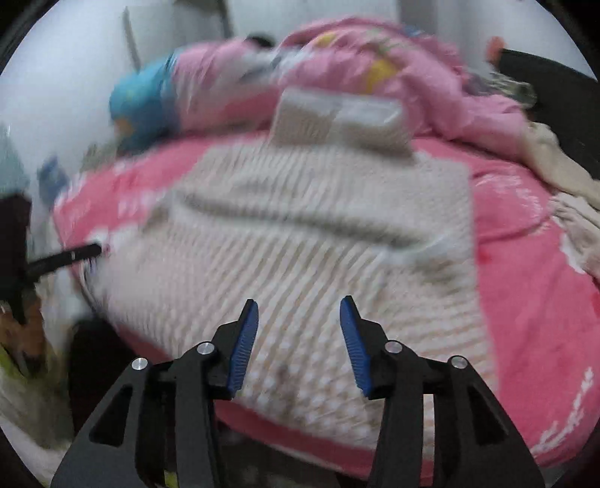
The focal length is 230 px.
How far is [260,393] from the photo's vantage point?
0.462 feet

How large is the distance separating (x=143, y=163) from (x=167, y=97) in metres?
0.22

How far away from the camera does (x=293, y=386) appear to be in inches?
5.56

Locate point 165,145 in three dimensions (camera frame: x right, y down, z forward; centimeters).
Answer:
(-45.0, -35.6, 64.5)

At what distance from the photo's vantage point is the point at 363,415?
121 millimetres

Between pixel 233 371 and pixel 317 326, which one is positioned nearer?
pixel 233 371

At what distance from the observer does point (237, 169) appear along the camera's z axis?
0.998 ft

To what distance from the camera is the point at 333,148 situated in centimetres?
32.0

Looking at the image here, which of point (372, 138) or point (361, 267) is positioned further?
point (372, 138)

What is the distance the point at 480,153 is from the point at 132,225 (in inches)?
27.55

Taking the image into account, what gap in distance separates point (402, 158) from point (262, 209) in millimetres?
205

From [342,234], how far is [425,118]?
402mm

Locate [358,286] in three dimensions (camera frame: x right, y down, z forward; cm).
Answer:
(5.0, 3.1, 18.1)

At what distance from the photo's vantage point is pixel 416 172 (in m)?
0.25

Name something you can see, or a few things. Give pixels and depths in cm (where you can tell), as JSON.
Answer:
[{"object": "blue pillow", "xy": [138, 101], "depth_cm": 51.3}, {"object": "heaped pink quilt", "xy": [431, 75], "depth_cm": 31.5}, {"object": "cream ribbed sweater", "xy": [300, 256], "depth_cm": 19.7}, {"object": "pink blanket", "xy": [525, 300]}]

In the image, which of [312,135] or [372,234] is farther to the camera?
[312,135]

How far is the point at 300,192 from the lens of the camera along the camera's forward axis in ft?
0.83

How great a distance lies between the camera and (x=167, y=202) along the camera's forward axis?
0.962 ft
